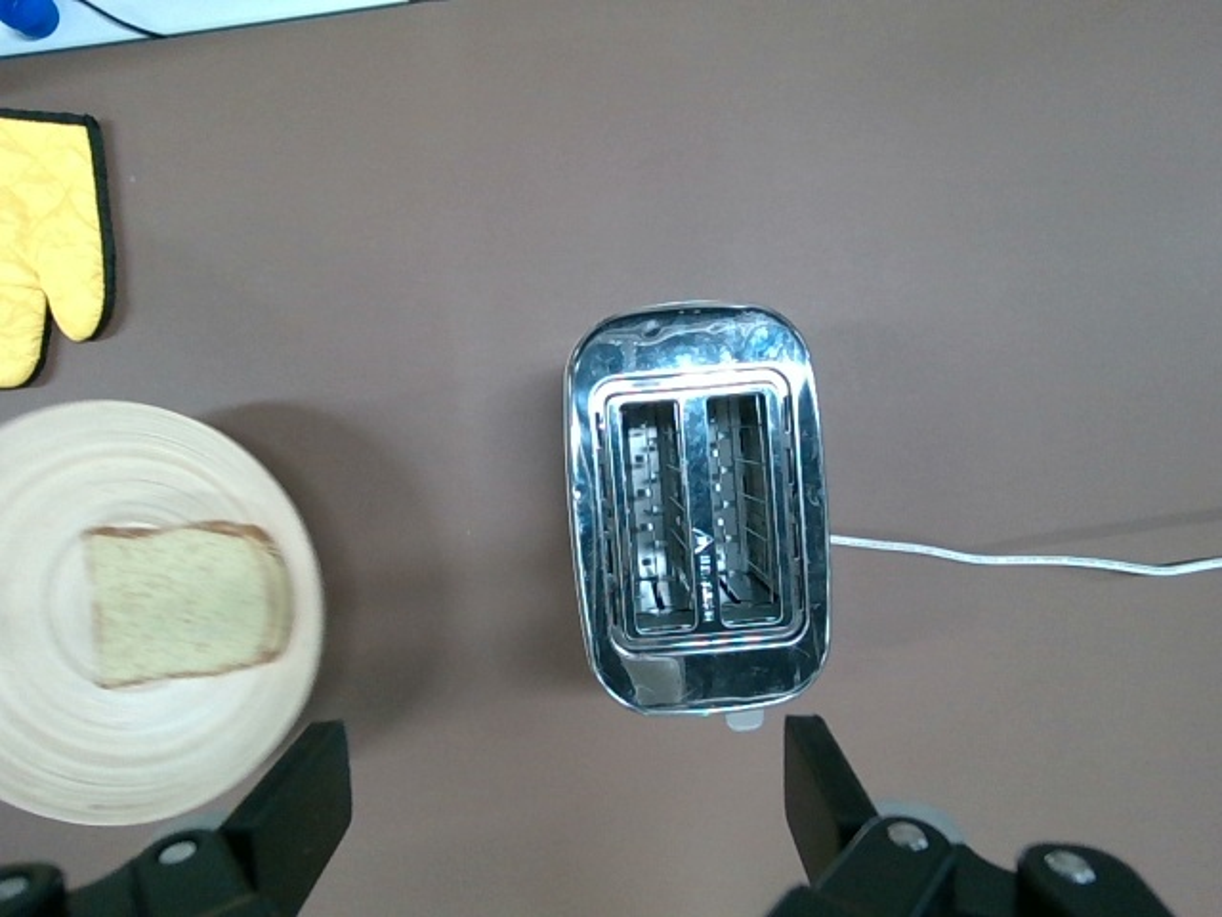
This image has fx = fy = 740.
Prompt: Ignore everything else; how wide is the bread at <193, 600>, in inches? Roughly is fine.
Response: ~6 inches

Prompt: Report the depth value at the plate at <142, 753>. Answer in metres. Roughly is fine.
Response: ~0.58 metres

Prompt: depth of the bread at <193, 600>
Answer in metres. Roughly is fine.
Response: ~0.58 metres

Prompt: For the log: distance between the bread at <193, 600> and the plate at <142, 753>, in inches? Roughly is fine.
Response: ~5 inches

